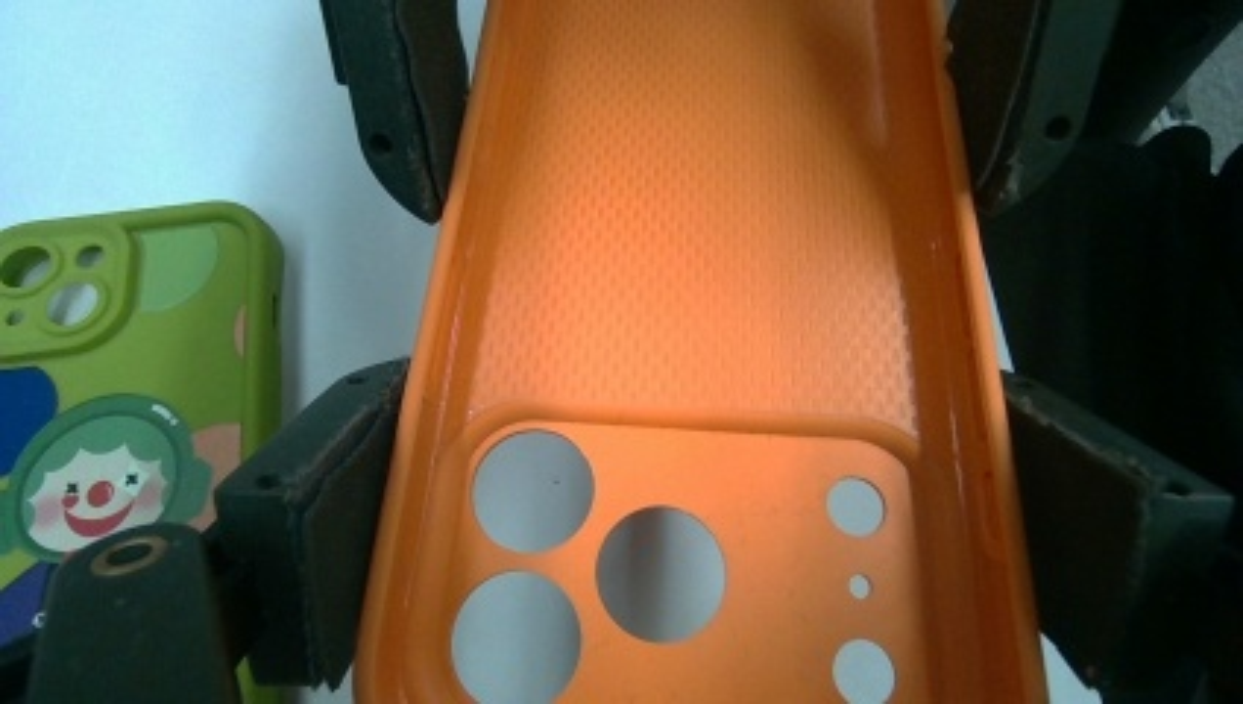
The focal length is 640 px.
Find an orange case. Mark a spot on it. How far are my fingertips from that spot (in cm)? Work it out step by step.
Where the fingertips would meet: at (675, 394), depth ≈ 11.4 cm
Orange case: at (710, 300), depth ≈ 9.0 cm
Ahead = object depth − fingertip depth = 9.0 − 11.4 = -2.4 cm
Right of the fingertips ≈ 0.3 cm
Down from the fingertips ≈ -1.5 cm
Straight-line distance = √(ahead² + right² + down²) = √((-2.4)² + 0.3² + (-1.5)²) = 2.8 cm
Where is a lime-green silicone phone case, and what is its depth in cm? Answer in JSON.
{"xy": [139, 291], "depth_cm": 16.7}
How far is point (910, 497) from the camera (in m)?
0.080
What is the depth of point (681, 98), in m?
0.102
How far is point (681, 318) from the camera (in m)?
0.089
